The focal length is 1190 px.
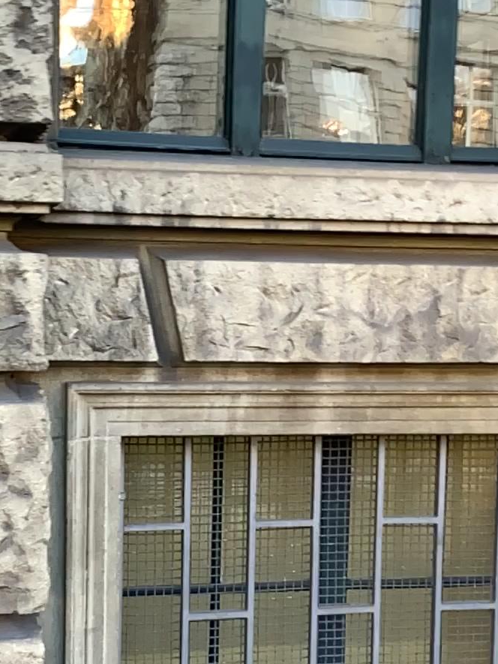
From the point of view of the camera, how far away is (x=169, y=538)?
10.1ft

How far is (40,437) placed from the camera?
2.59 metres

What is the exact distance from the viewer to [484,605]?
10.7ft

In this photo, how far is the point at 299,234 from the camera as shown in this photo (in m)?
2.90

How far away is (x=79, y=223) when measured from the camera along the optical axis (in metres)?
2.66

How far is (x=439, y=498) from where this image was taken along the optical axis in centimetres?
323

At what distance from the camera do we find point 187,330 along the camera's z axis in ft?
9.40

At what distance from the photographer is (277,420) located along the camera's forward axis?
9.86 ft

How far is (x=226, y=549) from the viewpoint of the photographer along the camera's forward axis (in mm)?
3113
